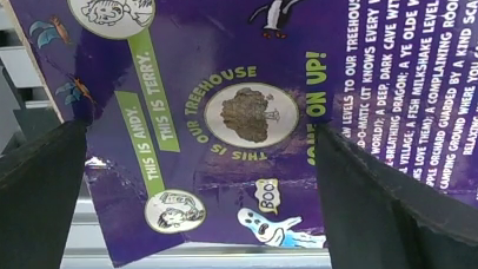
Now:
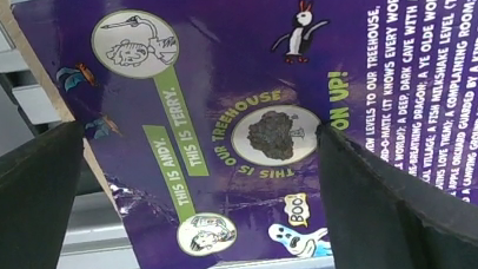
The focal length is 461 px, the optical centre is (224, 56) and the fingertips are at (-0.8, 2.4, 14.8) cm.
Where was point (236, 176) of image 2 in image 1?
[207, 155]
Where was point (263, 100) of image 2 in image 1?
[238, 76]
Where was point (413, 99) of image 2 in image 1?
[392, 90]
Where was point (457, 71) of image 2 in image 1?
[440, 64]
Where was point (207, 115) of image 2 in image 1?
[181, 85]
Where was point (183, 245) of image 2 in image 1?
[150, 221]
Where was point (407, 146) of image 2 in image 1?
[385, 140]
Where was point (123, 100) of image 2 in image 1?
[96, 62]
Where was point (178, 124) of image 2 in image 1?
[151, 92]
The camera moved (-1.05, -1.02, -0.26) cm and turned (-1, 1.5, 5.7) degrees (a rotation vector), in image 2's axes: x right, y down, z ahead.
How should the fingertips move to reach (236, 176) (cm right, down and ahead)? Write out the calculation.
Same point in image 1: (207, 155)
Lens distortion: small
Without the rotation = (207, 155) rotated by (1, -1.5, -5.7) degrees = (205, 149)
Disparity in x = 205 - 236 = -31 px
Pixels from centre = 205 - 224 = -19 px
Depth = (focal length × move right - pixels from centre × move ahead) / disparity = (461 × (-1.05) - (-19) × (-0.26)) / (-31) = (-484.05 - 4.94) / (-31) = -488.99 / (-31) = 15.8 cm
Right of the camera = (x - centre x) × depth / focal length = (236 - 224) × 15.8 / 461 = 0.4 cm
Down from the camera = (y - centre y) × depth / focal length = (176 - 56) × 15.8 / 461 = 4.1 cm
From the fingertips = (right, down, depth) - fingertips = (0.4, 4.1, 15.8) - (-0.8, 2.4, 14.8) = (1.2, 1.7, 1.0) cm
Is that point where the fingertips would close? no
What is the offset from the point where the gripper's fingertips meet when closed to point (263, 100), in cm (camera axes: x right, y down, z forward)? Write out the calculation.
Same point in image 1: (238, 76)
Lens distortion: small
Without the rotation = (238, 76) rotated by (1, -1.5, -5.7) degrees = (227, 67)
Disparity in x = 227 - 263 = -36 px
Pixels from centre = 227 - 224 = 3 px
Depth = (focal length × move right - pixels from centre × move ahead) / disparity = (461 × (-1.05) - 3 × (-0.26)) / (-36) = (-484.05 - (-0.78)) / (-36) = -483.27 / (-36) = 13.4 cm
Right of the camera = (x - centre x) × depth / focal length = (263 - 224) × 13.4 / 461 = 1.1 cm
Down from the camera = (y - centre y) × depth / focal length = (100 - 56) × 13.4 / 461 = 1.3 cm
From the fingertips = (right, down, depth) - fingertips = (1.1, 1.3, 13.4) - (-0.8, 2.4, 14.8) = (1.9, -1.1, -1.4) cm
Is that point where the fingertips would close? no
